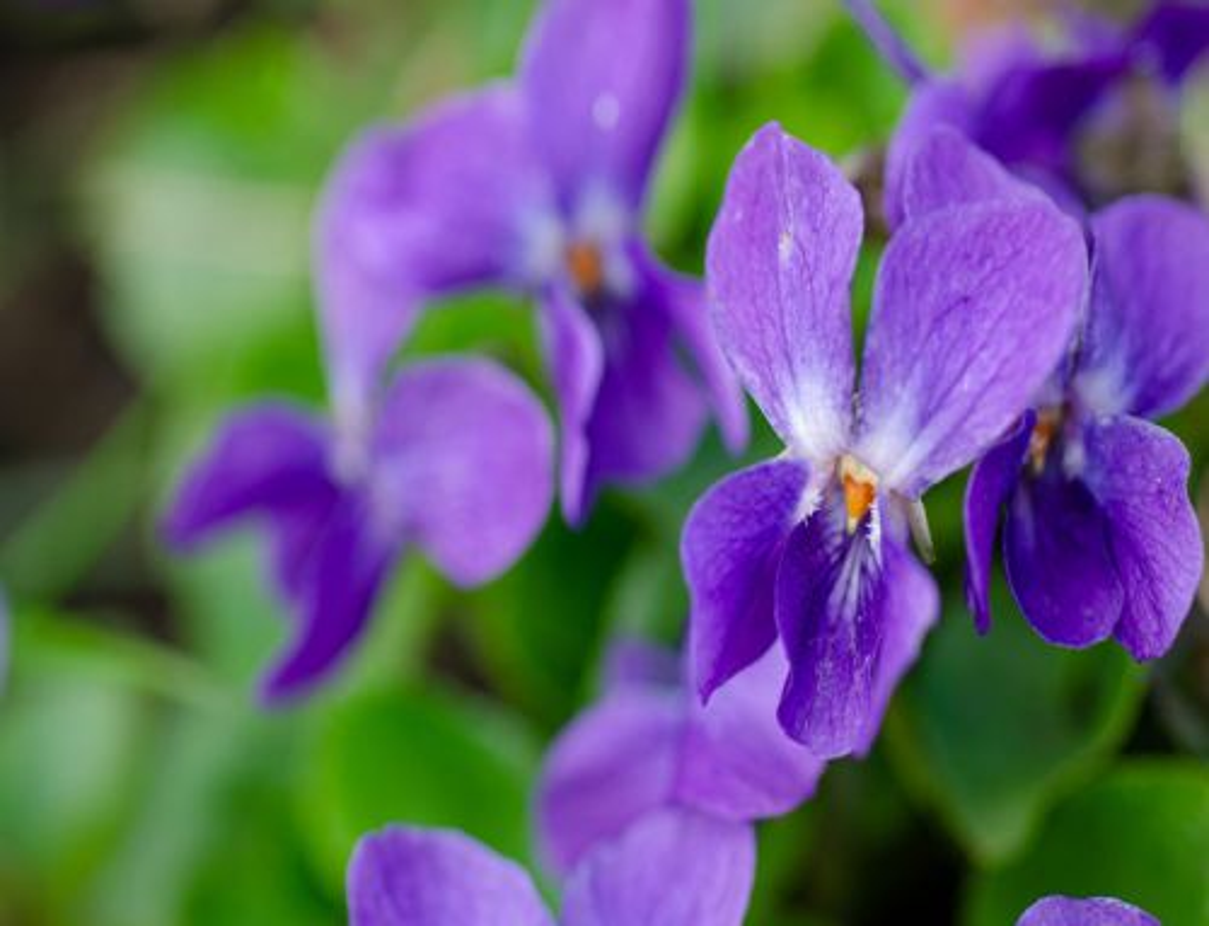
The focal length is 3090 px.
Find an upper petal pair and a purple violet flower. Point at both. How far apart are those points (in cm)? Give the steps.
Upper petal pair: pixel (917, 330), depth ≈ 11.1 cm
Purple violet flower: pixel (866, 446), depth ≈ 11.3 cm
Offset across the image ≈ 0.4 cm
Depth offset = 11.3 − 11.1 = 0.2 cm
Straight-line distance = √(offset across the image² + depth offset²) = √(0.4² + 0.2²) = 0.4 cm
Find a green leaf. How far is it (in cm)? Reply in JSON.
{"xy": [1007, 726], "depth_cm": 14.2}
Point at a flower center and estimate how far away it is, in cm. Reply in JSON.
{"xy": [857, 489], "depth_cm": 11.3}
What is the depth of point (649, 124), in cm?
14.0
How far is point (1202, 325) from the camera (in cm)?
12.0
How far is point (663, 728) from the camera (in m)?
0.135
